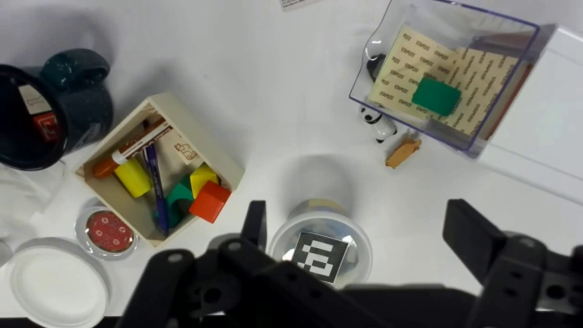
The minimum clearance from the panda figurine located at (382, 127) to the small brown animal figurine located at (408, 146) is 1.5 centimeters.
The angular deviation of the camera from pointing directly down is 22°.
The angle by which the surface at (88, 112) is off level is 86°.
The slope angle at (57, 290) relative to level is 1°.
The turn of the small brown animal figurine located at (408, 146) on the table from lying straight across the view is 45°.
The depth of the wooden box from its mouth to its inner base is 6.2 centimeters.
